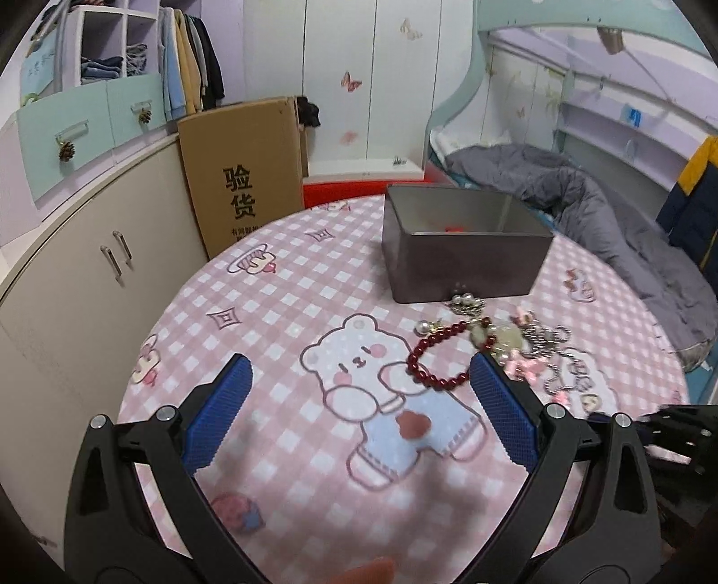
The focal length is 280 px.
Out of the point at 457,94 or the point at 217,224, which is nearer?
the point at 217,224

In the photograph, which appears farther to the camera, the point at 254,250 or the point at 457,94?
the point at 457,94

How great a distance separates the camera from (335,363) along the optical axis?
0.604 feet

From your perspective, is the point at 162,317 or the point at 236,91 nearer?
the point at 162,317

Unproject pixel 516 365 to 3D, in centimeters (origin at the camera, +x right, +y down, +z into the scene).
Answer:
(11.1, 6.3, 16.9)

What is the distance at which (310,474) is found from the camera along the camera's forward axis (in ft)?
0.41

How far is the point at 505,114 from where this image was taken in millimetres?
1504

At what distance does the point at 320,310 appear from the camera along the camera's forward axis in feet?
0.73

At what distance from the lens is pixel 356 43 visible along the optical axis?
1.16 m

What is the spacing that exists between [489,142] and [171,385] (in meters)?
2.06

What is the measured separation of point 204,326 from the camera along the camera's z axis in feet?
0.66

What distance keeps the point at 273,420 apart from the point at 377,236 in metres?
0.22

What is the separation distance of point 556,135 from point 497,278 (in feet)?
7.48

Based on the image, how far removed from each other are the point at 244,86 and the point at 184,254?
998 millimetres

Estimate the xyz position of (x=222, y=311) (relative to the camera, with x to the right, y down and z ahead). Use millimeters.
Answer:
(-119, 29, 215)

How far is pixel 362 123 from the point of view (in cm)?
149.8

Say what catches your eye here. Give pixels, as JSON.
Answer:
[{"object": "bracelet", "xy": [437, 359]}]

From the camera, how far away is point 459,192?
0.879ft
